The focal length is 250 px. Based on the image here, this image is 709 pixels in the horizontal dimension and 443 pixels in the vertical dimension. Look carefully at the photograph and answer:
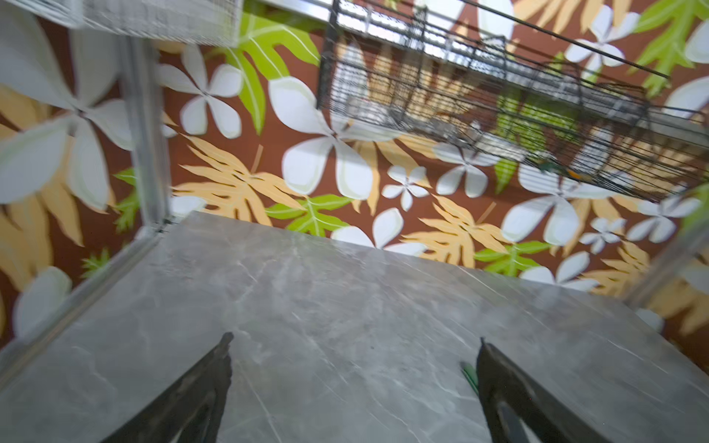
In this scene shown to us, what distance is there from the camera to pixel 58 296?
0.347m

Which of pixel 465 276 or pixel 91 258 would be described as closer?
pixel 91 258

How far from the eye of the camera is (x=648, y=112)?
17.00 inches

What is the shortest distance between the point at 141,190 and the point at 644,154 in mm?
989

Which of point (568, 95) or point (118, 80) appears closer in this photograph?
point (118, 80)

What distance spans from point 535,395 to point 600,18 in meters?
0.577

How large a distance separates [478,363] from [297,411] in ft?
0.869

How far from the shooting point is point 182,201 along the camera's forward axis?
52.1cm

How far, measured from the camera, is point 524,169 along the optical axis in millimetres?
515

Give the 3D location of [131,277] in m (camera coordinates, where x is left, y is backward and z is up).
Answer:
(0.327, -0.367, -0.081)

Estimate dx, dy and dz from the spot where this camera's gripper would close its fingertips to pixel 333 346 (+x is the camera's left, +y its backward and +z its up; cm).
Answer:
(2.7, -26.4, -12.0)

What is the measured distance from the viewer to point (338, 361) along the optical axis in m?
0.340

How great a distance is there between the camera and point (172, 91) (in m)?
0.428

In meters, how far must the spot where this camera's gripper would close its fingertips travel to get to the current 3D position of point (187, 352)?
0.307

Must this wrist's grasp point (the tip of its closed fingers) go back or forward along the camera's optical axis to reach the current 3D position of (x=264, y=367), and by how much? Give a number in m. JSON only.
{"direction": "forward", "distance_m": 0.217}

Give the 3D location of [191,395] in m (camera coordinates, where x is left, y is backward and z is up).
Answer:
(0.047, -0.072, -0.048)

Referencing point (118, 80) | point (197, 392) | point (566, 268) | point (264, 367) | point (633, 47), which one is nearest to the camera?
point (197, 392)

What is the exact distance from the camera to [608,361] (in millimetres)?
472

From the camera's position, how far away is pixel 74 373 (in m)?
0.260

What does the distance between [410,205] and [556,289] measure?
0.452 m

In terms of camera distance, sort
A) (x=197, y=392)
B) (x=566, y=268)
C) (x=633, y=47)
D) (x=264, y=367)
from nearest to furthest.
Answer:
(x=197, y=392) → (x=264, y=367) → (x=633, y=47) → (x=566, y=268)

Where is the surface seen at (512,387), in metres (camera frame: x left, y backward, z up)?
(-0.048, -0.074, -0.047)

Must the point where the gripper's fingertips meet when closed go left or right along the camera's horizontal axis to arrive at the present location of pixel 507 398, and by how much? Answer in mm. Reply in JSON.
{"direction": "right", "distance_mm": 49}

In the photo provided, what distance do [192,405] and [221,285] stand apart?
365mm

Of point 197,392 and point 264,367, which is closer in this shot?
point 197,392

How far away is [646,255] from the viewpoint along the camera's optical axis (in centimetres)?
63.2

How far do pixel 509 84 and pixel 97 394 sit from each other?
0.662m
